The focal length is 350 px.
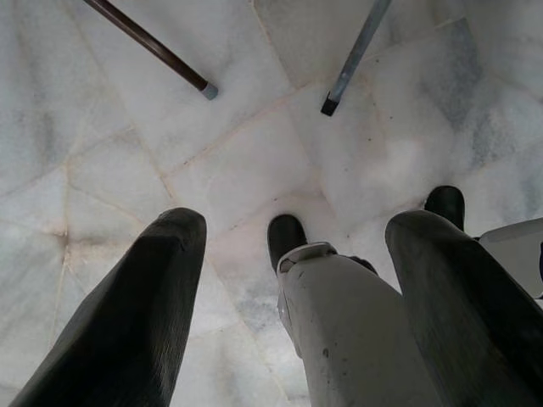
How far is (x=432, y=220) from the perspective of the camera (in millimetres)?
92

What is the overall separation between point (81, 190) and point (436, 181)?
662 millimetres

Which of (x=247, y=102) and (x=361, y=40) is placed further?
(x=247, y=102)

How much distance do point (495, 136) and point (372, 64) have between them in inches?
10.54

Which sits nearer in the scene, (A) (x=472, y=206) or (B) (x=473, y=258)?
(B) (x=473, y=258)

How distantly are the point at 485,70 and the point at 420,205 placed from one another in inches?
10.72

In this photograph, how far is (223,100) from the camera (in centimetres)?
62.1

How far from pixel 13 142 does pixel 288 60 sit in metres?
0.521

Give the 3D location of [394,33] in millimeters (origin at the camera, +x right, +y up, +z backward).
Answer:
(216, 303, -616)

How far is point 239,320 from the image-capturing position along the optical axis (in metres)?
0.663

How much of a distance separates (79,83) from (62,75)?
3.2 cm

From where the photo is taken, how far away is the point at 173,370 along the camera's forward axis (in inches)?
2.99

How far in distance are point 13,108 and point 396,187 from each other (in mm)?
713

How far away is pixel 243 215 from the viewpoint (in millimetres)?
643

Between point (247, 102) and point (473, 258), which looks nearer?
point (473, 258)

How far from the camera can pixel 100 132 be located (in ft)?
2.052

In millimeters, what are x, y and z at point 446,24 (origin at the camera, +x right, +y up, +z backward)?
(309, 321, -618)

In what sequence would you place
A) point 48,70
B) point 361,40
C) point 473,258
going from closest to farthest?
point 473,258, point 361,40, point 48,70

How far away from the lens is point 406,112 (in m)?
0.631

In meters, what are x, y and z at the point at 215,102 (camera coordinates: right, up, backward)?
(-0.108, 0.181, -0.621)

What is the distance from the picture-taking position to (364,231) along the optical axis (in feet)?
2.137

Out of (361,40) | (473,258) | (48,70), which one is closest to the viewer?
(473,258)

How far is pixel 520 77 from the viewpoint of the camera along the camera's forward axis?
0.632 meters
